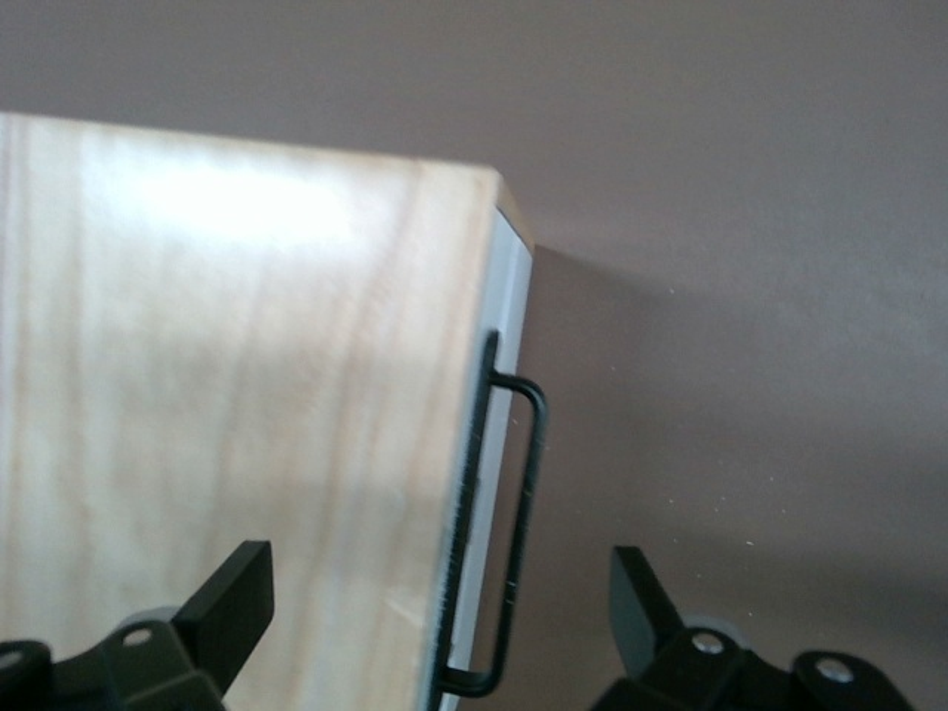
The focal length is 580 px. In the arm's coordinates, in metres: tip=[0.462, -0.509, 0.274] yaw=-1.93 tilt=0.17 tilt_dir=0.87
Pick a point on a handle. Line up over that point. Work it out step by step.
Handle: pixel (519, 520)
Going straight down, the gripper lands at: (524, 430)
Offset right in the image ≈ 0.010 m
Offset up in the image ≈ -0.023 m
Image right, in the arm's axes = (cos(yaw), sin(yaw)) = (cos(-1.93), sin(-1.93)) = (-0.352, -0.936)
Image up, in the arm's axes = (-sin(yaw), cos(yaw)) = (0.936, -0.352)
Move = offset right · image right + offset up · image up = 0.010 · (-0.352, -0.936) + (-0.023) · (0.936, -0.352) = (-0.025, -0.001) m
Target = tip + move = (0.462, -0.509) + (-0.025, -0.001) = (0.437, -0.510) m
Length of the move = √((-0.025)² + (-0.001)²) = 0.025 m
Already lined up (within 0.02 m)? 0.025 ≥ 0.02, so no
